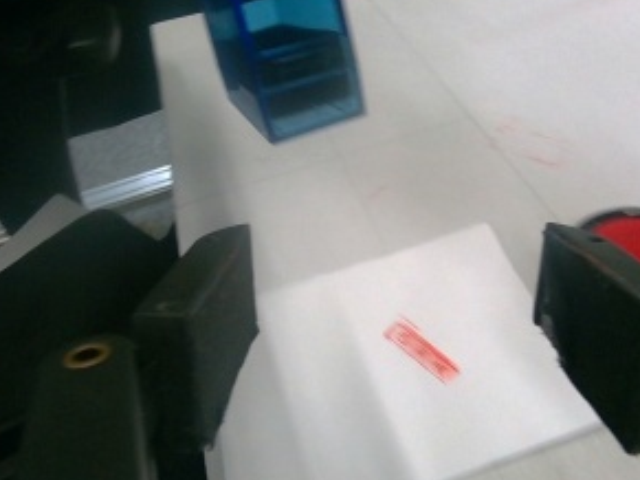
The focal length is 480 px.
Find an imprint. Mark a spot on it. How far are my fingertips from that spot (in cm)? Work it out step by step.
Where the fingertips would meet: at (391, 258), depth ≈ 11.2 cm
Imprint: at (421, 348), depth ≈ 21.6 cm
Ahead = object depth − fingertip depth = 21.6 − 11.2 = 10.4 cm
Right of the fingertips ≈ 2.2 cm
Down from the fingertips ≈ 4.7 cm
Total distance = √(ahead² + right² + down²) = √(10.4² + 2.2² + 4.7²) = 11.6 cm
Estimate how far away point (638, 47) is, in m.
0.348
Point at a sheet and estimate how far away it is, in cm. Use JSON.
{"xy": [460, 408], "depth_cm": 19.7}
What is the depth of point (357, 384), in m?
0.209
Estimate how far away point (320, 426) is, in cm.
19.9
